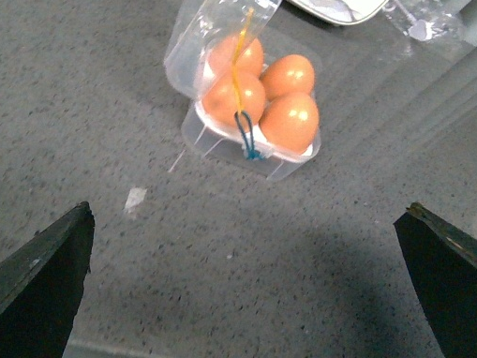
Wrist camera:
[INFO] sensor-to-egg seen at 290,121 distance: 253 mm
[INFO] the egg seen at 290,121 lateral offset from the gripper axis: 44 mm right
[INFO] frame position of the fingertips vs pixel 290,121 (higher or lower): lower
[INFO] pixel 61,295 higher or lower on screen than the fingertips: lower
